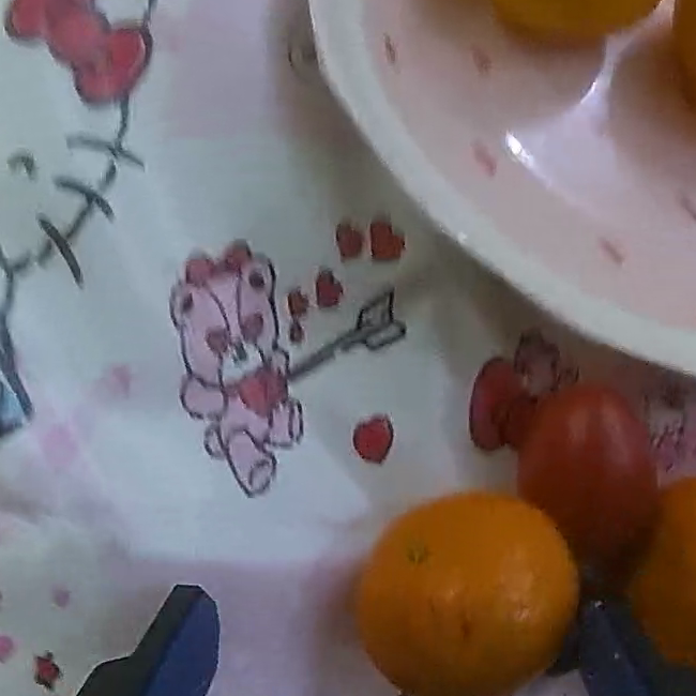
[request] Would a finger opening of 6.1 centimetres be wide enough for the orange at [468, 596]?
A: Yes
B: No
[reply] A: Yes
[request] Which horizontal direction must the orange at [468, 596] itself travel to be centred in the picture?
A: left
B: right
[reply] A: left
